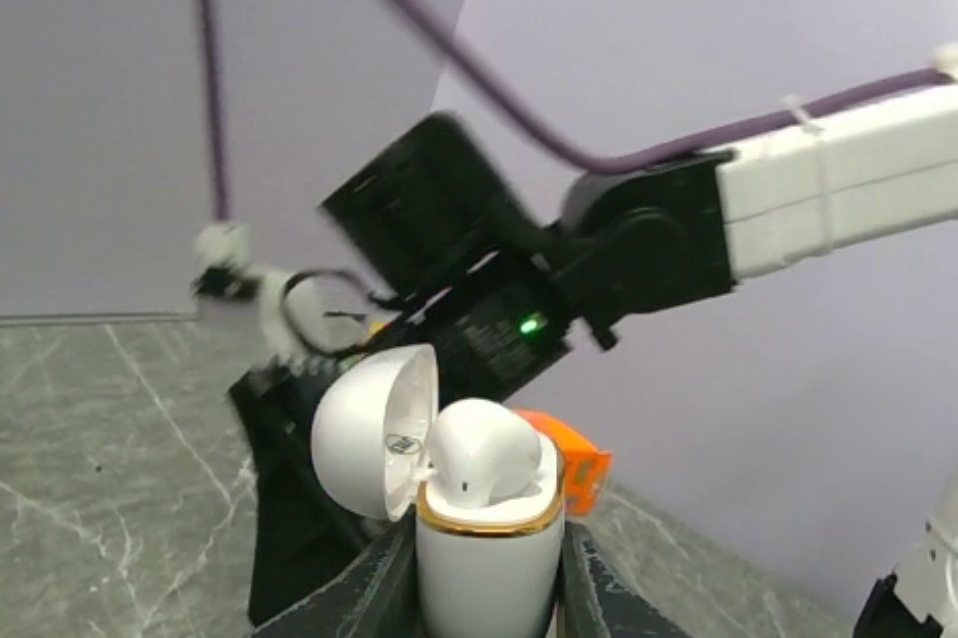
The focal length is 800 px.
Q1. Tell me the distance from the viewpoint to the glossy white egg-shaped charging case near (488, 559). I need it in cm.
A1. 11.4 cm, roughly.

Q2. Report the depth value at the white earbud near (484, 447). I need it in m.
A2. I'd say 0.117 m.

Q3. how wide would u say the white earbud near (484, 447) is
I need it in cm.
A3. About 1.7 cm, judging by the image.

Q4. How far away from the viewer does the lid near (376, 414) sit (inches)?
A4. It's about 5.0 in away.

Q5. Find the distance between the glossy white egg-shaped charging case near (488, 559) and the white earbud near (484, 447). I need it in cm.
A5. ~1.6 cm

